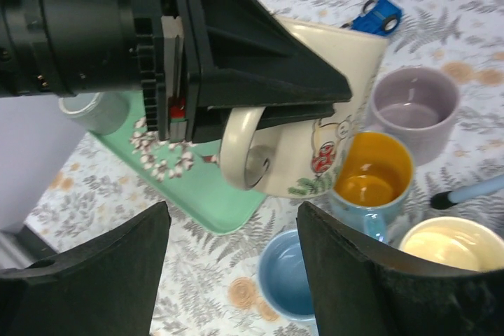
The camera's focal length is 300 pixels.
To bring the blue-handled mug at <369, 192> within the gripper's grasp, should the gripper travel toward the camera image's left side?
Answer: No.
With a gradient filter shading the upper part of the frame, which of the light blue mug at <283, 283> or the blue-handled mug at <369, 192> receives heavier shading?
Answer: The blue-handled mug.
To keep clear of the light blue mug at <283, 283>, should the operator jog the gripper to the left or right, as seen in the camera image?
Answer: Left.
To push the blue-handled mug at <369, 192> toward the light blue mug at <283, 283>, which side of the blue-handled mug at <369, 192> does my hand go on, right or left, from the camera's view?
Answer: Right.
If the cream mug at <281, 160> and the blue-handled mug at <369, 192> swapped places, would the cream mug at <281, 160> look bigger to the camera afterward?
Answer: No.
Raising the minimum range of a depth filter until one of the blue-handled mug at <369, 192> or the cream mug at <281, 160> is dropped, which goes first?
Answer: The cream mug.
